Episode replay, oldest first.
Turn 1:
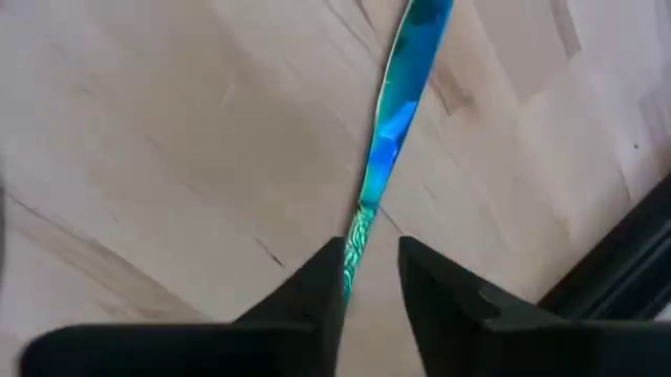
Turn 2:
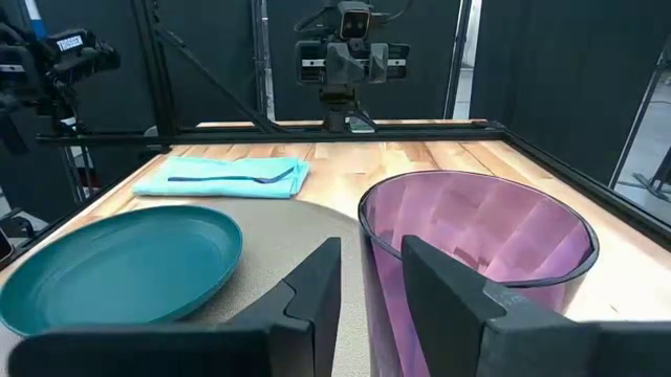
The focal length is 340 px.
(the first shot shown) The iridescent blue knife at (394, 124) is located 0.06 metres from the end effector's fingertips.
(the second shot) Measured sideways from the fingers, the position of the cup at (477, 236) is 0.06 metres to the right.
